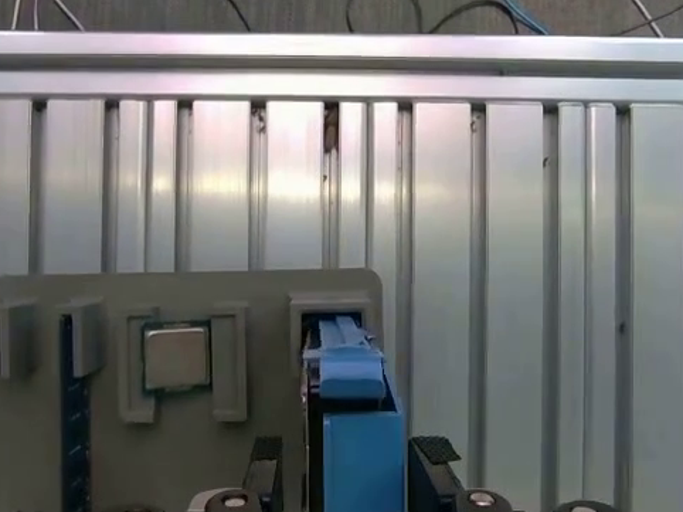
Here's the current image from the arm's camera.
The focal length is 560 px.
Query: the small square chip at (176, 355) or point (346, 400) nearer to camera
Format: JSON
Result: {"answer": "point (346, 400)"}
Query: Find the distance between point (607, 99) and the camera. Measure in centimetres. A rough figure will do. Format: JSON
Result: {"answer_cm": 31}
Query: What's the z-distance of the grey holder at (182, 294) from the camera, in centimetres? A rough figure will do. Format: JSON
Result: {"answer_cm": 29}
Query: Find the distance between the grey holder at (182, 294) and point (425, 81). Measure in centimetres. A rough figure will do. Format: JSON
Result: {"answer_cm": 17}
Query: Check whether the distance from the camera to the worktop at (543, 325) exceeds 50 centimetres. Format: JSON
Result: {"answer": false}
